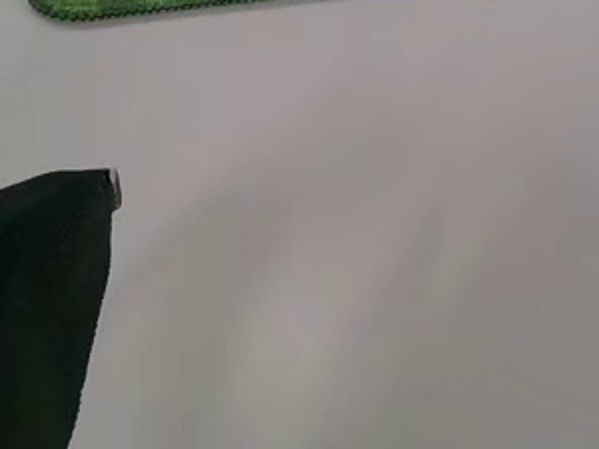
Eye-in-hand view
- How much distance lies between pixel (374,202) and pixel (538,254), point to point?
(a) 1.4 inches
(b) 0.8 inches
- a
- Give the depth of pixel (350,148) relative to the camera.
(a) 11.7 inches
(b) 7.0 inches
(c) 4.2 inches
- b
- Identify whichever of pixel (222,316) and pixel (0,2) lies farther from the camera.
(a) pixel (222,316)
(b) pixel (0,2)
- b
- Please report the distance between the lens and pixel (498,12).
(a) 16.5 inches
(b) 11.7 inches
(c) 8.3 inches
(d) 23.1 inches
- c
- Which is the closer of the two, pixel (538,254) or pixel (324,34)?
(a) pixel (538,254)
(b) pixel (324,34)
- a
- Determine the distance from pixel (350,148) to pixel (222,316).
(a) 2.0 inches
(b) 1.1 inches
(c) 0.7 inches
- a
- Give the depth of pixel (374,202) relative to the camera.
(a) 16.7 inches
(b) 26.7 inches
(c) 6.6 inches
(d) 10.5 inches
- c
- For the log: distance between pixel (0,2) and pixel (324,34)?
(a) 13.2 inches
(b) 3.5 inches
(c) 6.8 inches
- b
